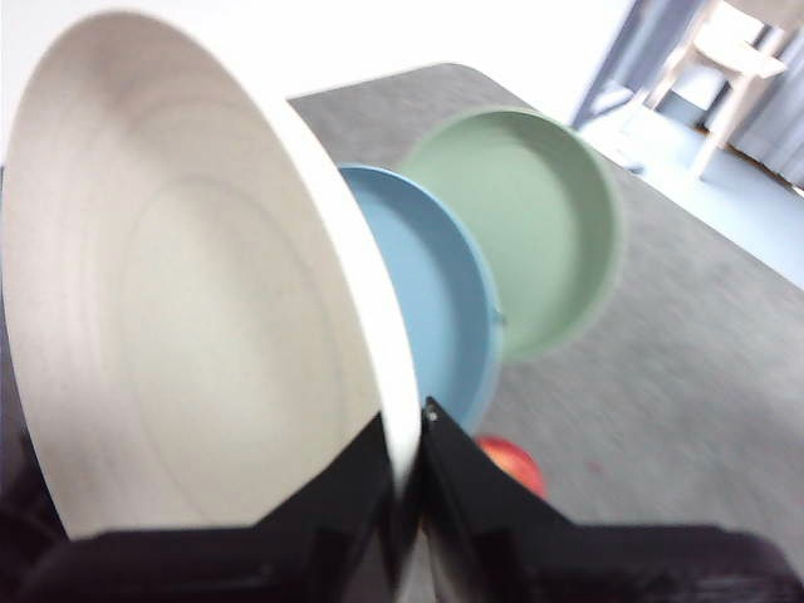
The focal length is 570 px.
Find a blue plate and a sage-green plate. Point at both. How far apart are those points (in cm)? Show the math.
Blue plate: at (440, 273), depth ≈ 33.6 cm
Sage-green plate: at (532, 191), depth ≈ 44.8 cm
Gap in the image plane ≈ 10.4 cm
Depth gap = 44.8 - 33.6 = 11.2 cm
Straight-line distance = √(gap in the image plane² + depth gap²) = √(10.4² + 11.2²) = 15.3 cm
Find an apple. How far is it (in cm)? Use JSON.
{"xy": [509, 457], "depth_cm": 36.7}
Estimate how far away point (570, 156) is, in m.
0.421
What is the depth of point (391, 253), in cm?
35.2
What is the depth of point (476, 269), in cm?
31.2
